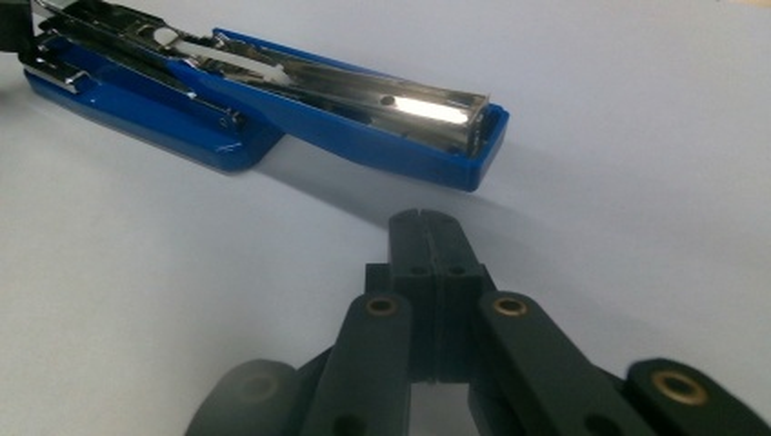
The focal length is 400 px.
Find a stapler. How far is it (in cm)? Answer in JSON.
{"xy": [208, 95], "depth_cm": 13.9}
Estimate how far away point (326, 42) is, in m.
0.19
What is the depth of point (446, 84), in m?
0.17
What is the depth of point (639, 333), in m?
0.11
